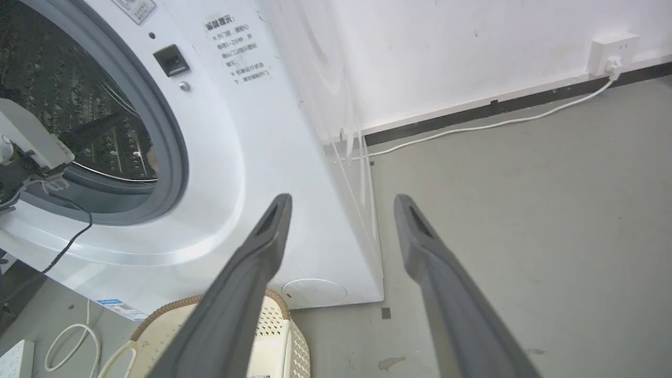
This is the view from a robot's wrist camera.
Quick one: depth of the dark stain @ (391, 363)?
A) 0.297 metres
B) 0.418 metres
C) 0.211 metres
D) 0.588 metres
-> B) 0.418 metres
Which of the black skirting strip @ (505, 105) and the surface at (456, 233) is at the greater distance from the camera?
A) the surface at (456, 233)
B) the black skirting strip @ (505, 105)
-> B) the black skirting strip @ (505, 105)
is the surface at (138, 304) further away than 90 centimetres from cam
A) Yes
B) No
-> B) No
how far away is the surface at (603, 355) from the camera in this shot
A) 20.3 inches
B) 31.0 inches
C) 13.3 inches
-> C) 13.3 inches
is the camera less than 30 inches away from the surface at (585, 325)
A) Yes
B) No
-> A) Yes
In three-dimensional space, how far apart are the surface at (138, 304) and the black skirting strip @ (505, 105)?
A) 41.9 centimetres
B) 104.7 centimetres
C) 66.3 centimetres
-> B) 104.7 centimetres
